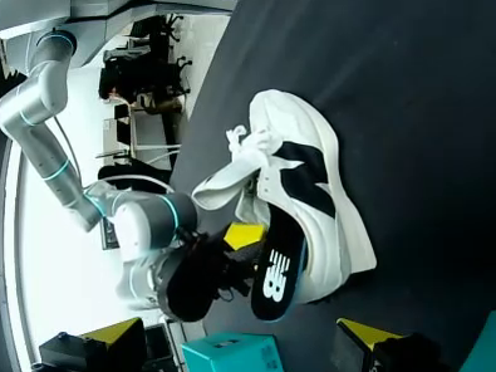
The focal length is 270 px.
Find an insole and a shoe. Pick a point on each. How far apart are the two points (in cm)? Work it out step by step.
Insole: at (283, 258), depth ≈ 25.4 cm
Shoe: at (290, 148), depth ≈ 29.7 cm
Gap across the image ≈ 12.2 cm
Depth gap = 29.7 - 25.4 = 4.3 cm
Distance = √(gap across the image² + depth gap²) = √(12.2² + 4.3²) = 12.9 cm
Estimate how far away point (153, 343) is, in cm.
243.5
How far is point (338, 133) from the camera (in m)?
0.30
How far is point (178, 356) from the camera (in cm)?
246.4
